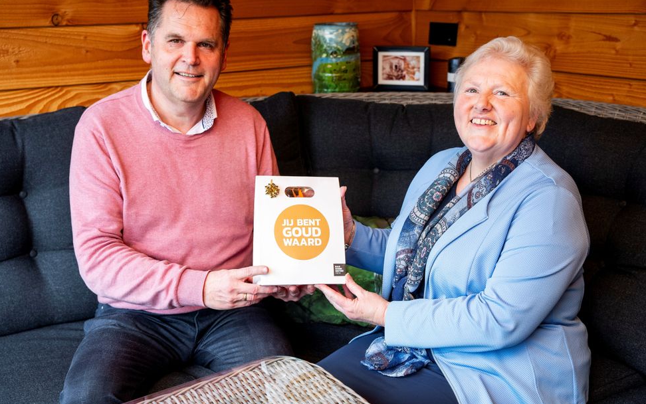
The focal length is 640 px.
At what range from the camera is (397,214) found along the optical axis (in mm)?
2239

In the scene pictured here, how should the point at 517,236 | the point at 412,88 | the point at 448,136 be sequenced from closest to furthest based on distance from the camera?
the point at 517,236 → the point at 448,136 → the point at 412,88

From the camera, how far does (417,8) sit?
9.87ft

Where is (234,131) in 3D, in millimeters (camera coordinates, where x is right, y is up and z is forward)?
(-264, 211, 1892)

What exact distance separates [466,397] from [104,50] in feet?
5.69

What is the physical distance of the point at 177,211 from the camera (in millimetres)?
1775

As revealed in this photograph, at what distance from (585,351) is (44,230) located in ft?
5.15

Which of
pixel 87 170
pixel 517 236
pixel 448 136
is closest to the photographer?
pixel 517 236

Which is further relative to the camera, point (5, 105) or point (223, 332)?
point (5, 105)

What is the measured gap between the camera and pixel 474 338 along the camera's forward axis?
1419 mm

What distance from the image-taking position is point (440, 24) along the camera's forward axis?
2914 millimetres

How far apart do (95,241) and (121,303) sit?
0.20m

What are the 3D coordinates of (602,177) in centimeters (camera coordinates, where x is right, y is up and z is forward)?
(81, 7, 184)

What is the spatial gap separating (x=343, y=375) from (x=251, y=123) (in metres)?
0.81

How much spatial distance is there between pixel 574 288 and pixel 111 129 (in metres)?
1.26

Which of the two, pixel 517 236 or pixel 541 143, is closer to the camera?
pixel 517 236

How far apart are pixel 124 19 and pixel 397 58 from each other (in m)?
1.14

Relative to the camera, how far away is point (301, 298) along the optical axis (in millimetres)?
1992

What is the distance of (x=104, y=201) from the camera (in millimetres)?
1695

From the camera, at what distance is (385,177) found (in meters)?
2.26

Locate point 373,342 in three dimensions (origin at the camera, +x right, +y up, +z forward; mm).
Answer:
(127, -356, 1610)

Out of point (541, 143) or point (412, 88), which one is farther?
point (412, 88)

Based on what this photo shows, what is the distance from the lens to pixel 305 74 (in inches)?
109
